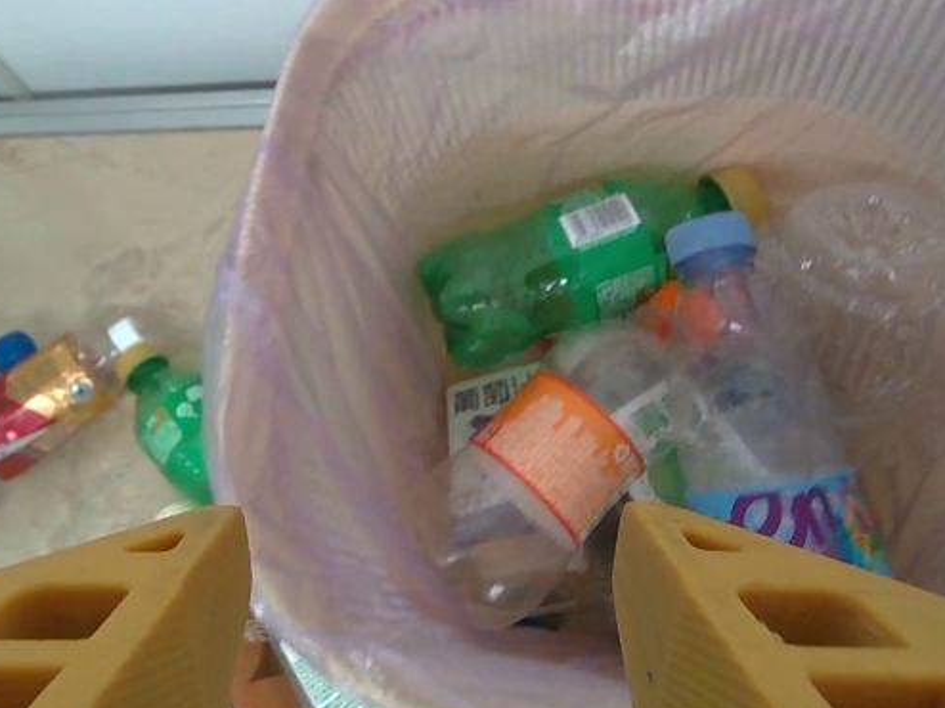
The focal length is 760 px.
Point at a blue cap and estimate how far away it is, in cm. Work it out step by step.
Pixel: (714, 232)
Endpoints: (665, 244), (752, 229)
Span in pixels = sqrt((752 - 665)**2 + (244 - 229)**2) = 88 px
True span ~ 3.2 cm
Depth = focal length * true span / span in pixels = 760 * 3.2 / 88 = 27.6 cm
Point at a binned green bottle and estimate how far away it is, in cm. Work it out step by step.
Pixel: (574, 263)
Endpoints: (436, 316), (762, 191)
Span in pixels = sqrt((762 - 436)**2 + (316 - 191)**2) = 349 px
True span ~ 15.8 cm
Depth = focal length * true span / span in pixels = 760 * 15.8 / 349 = 34.4 cm
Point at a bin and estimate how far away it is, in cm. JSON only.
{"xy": [829, 22], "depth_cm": 27.6}
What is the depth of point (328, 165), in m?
0.26
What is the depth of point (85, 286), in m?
0.59
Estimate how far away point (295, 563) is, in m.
0.18
